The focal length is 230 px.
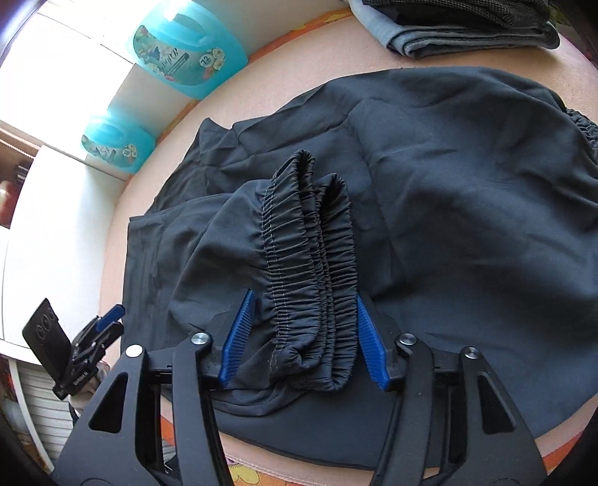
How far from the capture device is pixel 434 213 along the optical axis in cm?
8.6

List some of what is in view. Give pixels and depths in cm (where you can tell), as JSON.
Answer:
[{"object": "bunched elastic waistband", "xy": [310, 262], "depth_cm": 10.3}, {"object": "pants", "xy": [467, 187]}]

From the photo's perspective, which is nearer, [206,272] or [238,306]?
[238,306]

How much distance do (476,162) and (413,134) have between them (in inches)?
1.47

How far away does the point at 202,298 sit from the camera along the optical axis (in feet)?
0.465

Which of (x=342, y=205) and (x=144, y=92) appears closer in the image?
(x=342, y=205)

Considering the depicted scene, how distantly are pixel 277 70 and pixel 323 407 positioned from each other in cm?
34.6

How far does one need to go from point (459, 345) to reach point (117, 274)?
548 millimetres

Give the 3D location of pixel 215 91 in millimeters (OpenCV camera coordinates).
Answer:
(-151, -264, 332)

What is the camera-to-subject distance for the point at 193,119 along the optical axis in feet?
1.115

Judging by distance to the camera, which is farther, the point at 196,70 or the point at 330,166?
the point at 196,70

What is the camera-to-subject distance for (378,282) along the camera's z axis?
0.349 feet

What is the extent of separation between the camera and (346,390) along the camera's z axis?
0.100m

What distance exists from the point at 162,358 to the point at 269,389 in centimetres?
7.5

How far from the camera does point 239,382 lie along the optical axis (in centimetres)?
11.9

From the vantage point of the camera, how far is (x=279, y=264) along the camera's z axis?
109 mm

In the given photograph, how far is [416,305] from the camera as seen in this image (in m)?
0.097

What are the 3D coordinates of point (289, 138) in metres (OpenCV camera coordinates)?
(-0.007, -0.071, 0.151)
